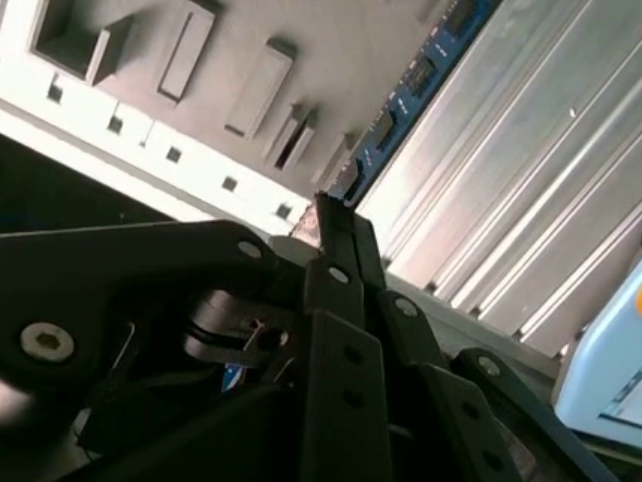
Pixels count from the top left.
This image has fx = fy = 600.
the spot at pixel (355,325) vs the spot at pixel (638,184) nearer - The spot at pixel (355,325).
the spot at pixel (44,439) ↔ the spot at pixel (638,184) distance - 15.6 inches.
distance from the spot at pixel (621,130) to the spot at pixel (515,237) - 3.5 inches.
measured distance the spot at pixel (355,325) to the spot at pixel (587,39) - 11.9 inches.
